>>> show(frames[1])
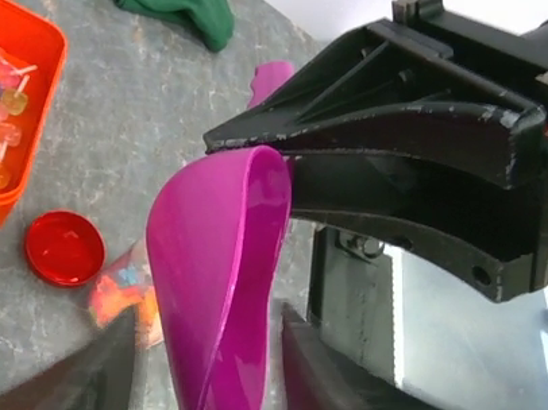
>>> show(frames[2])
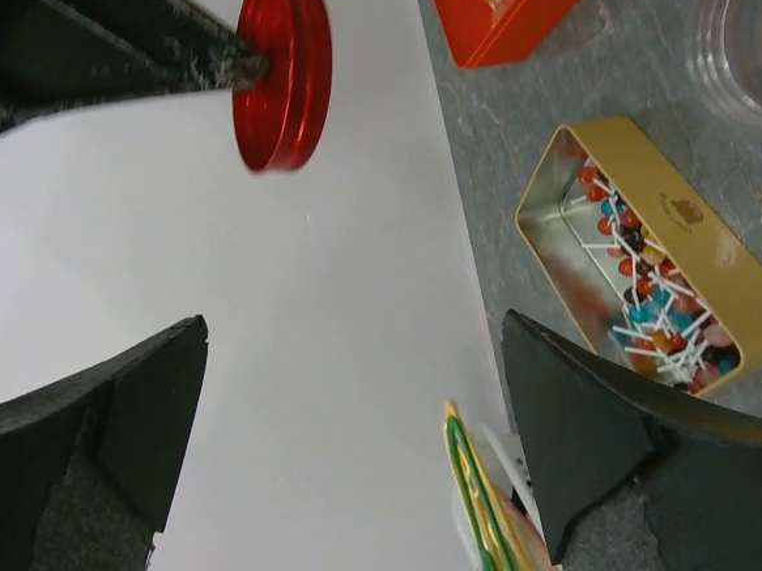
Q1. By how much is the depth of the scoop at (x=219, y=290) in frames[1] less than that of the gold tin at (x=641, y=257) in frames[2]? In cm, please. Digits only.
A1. 22.9

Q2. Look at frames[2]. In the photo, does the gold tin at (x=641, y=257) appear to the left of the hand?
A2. no

